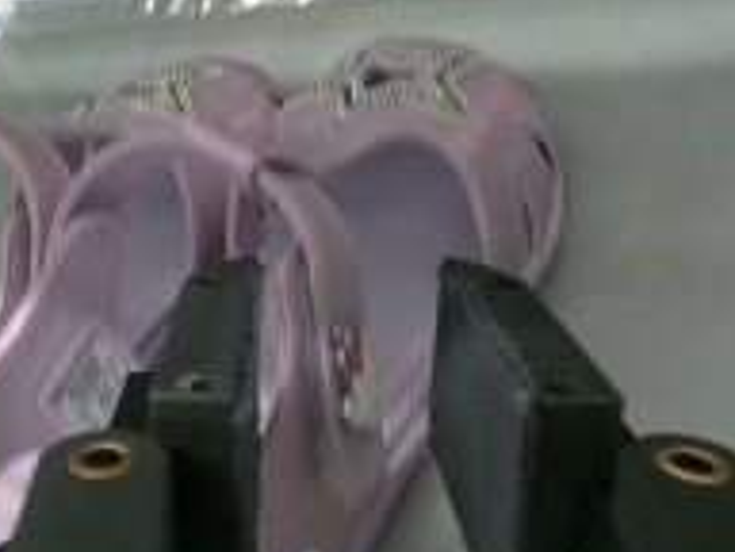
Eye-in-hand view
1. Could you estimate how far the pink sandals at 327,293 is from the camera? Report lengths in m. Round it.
0.12 m.
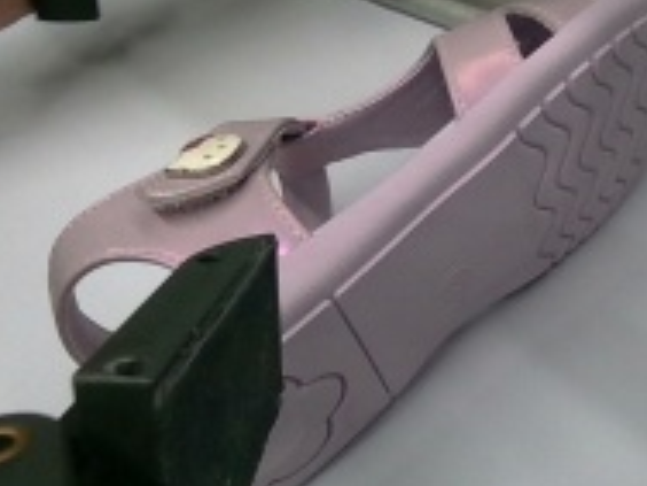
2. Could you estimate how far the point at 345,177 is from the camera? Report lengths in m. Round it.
0.25 m.
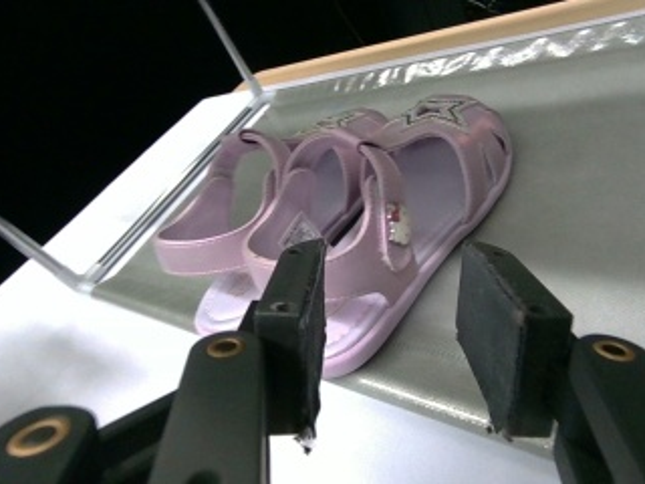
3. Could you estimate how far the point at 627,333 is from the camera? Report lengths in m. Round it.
0.14 m.
